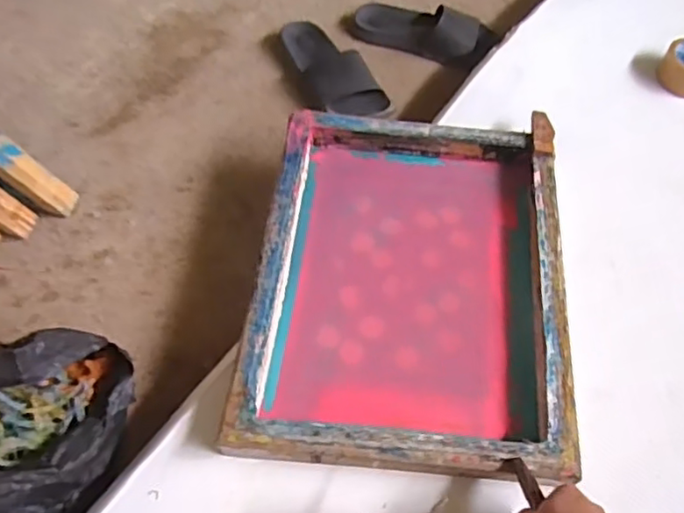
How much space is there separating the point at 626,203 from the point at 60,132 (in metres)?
0.825

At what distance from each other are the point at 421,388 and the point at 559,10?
0.709m

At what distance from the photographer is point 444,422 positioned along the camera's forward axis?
0.640 metres

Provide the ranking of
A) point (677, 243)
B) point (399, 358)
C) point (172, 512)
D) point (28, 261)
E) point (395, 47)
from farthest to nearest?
point (395, 47) > point (28, 261) > point (677, 243) > point (399, 358) > point (172, 512)

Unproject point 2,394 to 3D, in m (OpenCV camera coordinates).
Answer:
(-0.326, 0.133, 0.624)

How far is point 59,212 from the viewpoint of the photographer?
869 mm

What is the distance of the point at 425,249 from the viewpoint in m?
0.757

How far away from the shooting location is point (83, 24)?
109.3 centimetres

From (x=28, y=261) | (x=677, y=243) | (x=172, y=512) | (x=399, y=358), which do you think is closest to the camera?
(x=172, y=512)

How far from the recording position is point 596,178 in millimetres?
818

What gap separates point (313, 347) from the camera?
0.698m

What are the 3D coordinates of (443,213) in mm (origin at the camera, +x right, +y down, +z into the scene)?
(133, -56, 788)

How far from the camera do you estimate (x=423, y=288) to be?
2.396ft

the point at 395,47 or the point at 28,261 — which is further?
the point at 395,47

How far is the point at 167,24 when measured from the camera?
1090 millimetres

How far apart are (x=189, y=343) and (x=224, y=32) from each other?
572 millimetres

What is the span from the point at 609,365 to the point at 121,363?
20.97 inches

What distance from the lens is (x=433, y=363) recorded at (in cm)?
68.2

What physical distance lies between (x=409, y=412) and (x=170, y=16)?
2.708 feet

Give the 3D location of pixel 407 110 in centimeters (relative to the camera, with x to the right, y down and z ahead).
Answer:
(10.4, -23.1, 95.8)

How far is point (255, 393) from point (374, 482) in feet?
0.496

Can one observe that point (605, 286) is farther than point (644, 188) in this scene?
No

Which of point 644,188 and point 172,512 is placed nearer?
point 172,512
